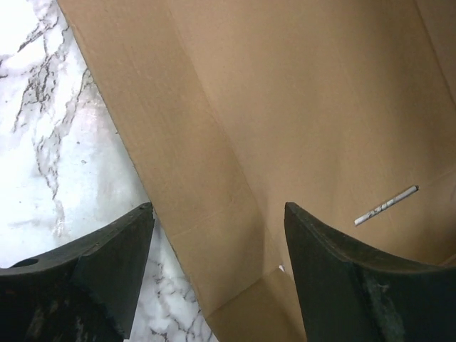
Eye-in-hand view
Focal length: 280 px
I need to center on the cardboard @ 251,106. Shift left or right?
right

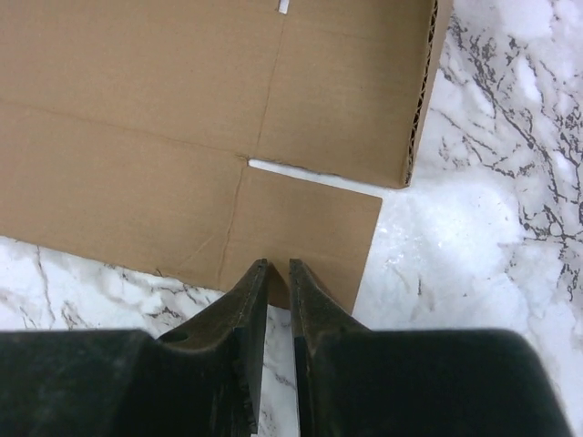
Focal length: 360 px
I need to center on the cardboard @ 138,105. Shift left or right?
left

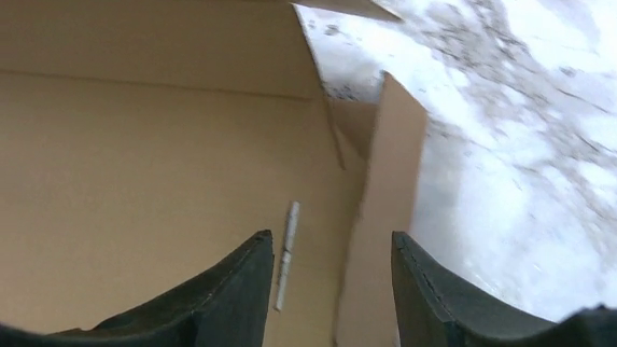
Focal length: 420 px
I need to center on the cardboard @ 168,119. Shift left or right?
left

